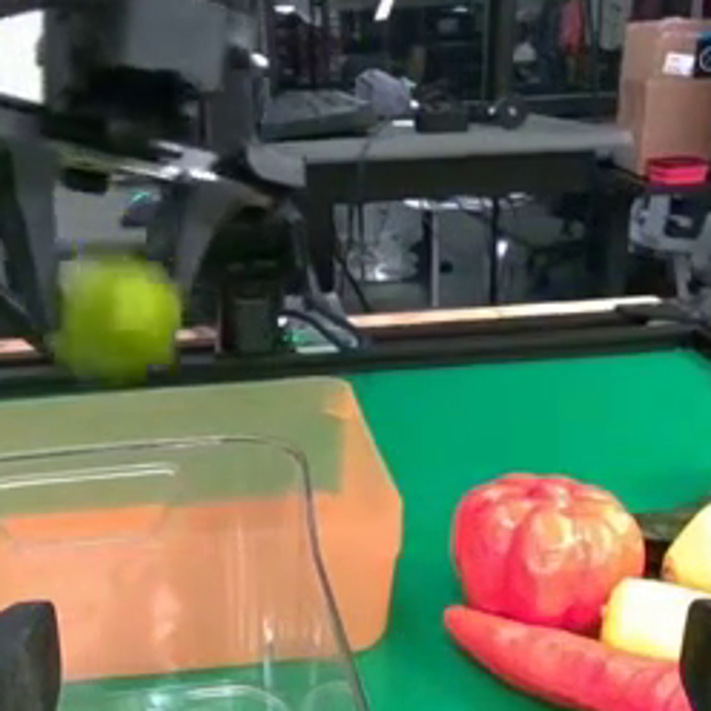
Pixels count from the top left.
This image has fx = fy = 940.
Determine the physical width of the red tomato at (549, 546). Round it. Roughly 8 centimeters.
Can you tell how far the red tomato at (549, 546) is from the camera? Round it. Estimated at 38 centimeters.
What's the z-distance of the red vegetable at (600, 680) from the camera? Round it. Maybe 34 centimeters.
